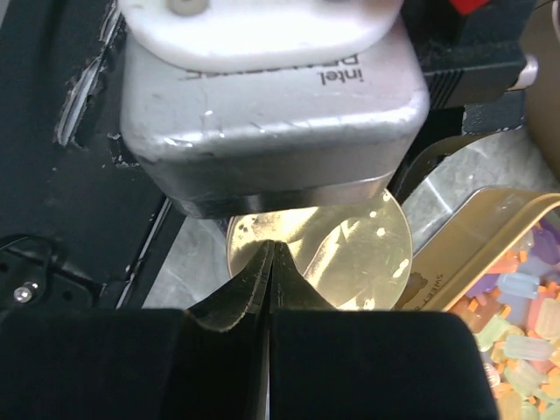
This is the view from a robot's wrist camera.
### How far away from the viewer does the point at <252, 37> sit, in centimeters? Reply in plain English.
The depth of the point at <252, 37> is 3.9 centimeters.

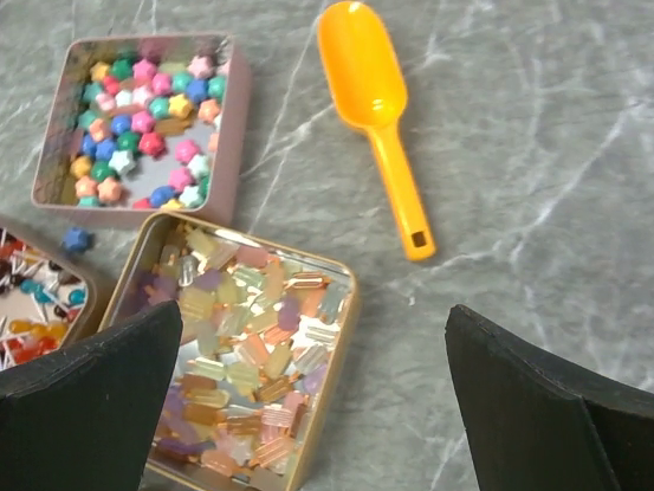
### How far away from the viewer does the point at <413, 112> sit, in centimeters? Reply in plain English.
The depth of the point at <413, 112> is 42.2 centimeters.

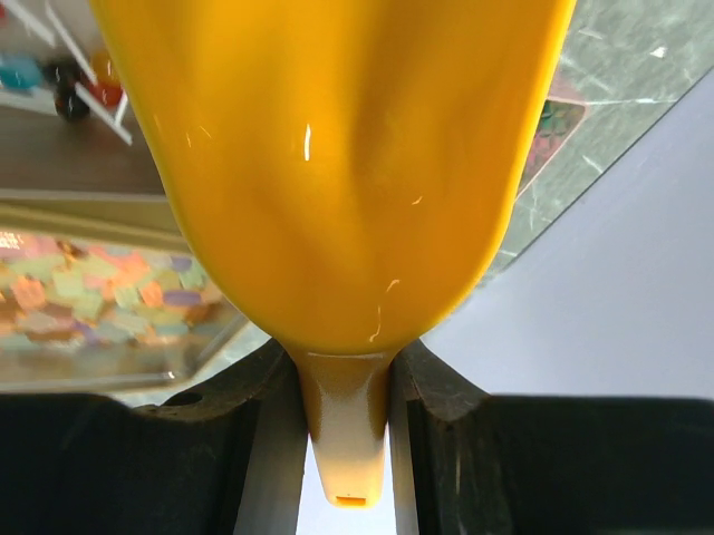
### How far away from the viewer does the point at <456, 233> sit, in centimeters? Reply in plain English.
The depth of the point at <456, 233> is 7.5 centimeters.

